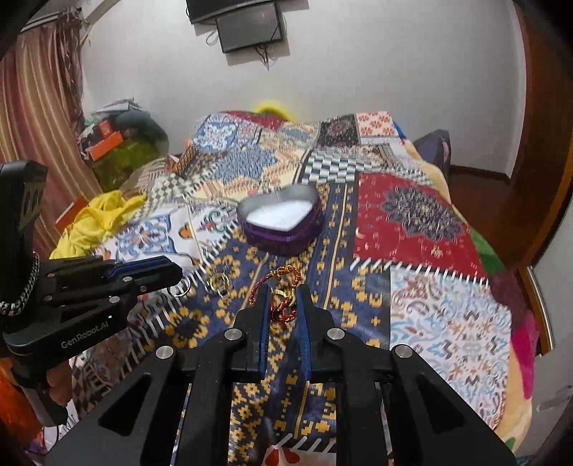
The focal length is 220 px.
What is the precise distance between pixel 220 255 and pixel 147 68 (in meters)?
1.86

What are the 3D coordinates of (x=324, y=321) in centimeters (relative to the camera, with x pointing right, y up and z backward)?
(1.9, -3.5, -8.6)

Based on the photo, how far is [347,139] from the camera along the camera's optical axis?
61.6 cm

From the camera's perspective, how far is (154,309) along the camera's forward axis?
0.17 meters

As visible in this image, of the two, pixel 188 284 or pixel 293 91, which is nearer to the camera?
pixel 188 284

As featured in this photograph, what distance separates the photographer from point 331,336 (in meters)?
0.07

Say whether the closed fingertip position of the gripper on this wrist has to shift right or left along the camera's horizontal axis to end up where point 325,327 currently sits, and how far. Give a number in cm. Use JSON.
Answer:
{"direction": "right", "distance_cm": 1.7}

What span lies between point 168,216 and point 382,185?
1.010 feet

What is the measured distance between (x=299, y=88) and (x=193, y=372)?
4.946 ft

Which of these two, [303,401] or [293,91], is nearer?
[303,401]

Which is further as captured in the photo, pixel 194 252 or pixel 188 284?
pixel 194 252

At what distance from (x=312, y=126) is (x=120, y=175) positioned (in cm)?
143.4

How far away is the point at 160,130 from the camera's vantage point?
146.2 centimetres

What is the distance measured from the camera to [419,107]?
1.06m

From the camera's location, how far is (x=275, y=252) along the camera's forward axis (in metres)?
0.23

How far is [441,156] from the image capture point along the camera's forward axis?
39.42 inches

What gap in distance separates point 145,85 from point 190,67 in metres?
0.45

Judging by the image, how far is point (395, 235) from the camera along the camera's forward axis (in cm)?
21.2

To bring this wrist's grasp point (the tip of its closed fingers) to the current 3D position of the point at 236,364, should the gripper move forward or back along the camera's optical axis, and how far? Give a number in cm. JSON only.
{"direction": "back", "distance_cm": 6.5}

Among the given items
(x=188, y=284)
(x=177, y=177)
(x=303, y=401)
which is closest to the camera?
(x=303, y=401)

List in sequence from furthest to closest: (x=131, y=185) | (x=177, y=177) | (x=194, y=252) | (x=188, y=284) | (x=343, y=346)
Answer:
(x=131, y=185) → (x=177, y=177) → (x=194, y=252) → (x=188, y=284) → (x=343, y=346)

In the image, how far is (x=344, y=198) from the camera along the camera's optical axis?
0.28 m

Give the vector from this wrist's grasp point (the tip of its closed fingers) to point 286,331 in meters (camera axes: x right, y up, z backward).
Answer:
(0.005, -0.036, -0.032)

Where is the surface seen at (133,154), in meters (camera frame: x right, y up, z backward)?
(-1.120, 0.632, -1.341)

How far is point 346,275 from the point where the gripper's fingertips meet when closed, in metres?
0.08

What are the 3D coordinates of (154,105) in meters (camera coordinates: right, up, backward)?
(-1.011, 1.061, -1.346)

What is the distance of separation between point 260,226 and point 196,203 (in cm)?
16.3
